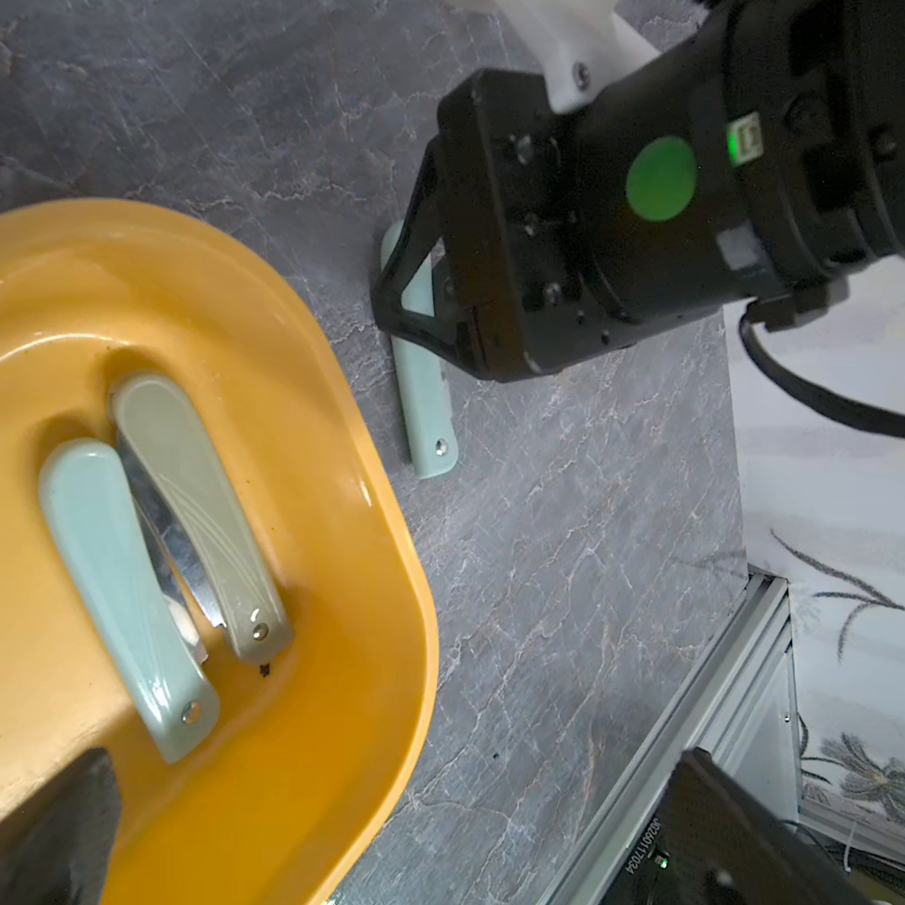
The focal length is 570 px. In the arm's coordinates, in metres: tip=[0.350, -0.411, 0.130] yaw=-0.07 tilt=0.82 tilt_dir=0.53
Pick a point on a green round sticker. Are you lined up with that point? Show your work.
Green round sticker: pixel (660, 184)
Where the gripper would land if lowered vertically: (159, 628)
Gap right in the image ≈ 0.062 m
Gap up in the image ≈ 0.104 m
Image right, in the arm's axes = (cos(yaw), sin(yaw)) = (cos(-0.07), sin(-0.07)) = (0.998, -0.070)
Image up, in the arm's axes = (-sin(yaw), cos(yaw)) = (0.070, 0.998)
Move = gap right · image right + gap up · image up = 0.062 · (0.998, -0.070) + 0.104 · (0.070, 0.998) = (0.069, 0.099) m
Target = tip + move = (0.350, -0.411) + (0.069, 0.099) = (0.419, -0.312) m
Length of the move = √(0.069² + 0.099²) = 0.121 m
Lined up (within 0.02 m)? 0.121 ≥ 0.02, so no
